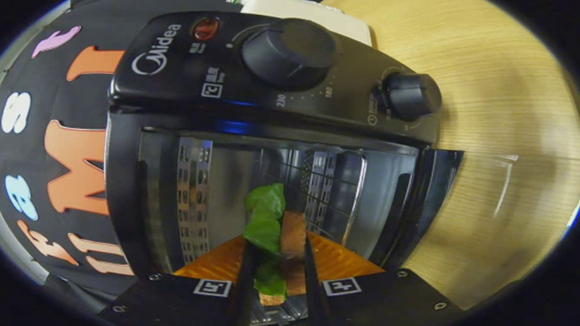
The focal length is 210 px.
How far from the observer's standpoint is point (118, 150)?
0.058 m

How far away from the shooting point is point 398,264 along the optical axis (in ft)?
0.445

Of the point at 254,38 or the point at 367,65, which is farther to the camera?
the point at 367,65

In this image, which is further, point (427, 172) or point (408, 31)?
point (408, 31)

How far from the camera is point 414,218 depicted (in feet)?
0.427

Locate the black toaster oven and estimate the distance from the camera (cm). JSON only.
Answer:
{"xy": [180, 81], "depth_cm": 5.8}

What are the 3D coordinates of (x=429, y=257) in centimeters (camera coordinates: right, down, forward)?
(11.4, 8.7, 13.0)

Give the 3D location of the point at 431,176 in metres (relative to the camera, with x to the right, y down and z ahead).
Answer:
(0.096, 0.010, 0.122)

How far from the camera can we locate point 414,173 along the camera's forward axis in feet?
0.429

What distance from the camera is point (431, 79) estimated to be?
0.088 m

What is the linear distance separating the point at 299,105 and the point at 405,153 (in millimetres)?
87

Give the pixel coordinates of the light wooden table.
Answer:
[476,48]

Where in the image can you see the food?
(266, 222)

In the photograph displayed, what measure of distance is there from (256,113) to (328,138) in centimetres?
3.7

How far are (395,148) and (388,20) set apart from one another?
197mm

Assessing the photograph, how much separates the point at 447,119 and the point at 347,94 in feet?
0.362

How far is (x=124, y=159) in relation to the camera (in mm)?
60

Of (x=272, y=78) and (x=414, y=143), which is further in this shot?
(x=414, y=143)

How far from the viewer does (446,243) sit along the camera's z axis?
119 millimetres

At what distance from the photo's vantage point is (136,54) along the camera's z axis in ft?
0.164
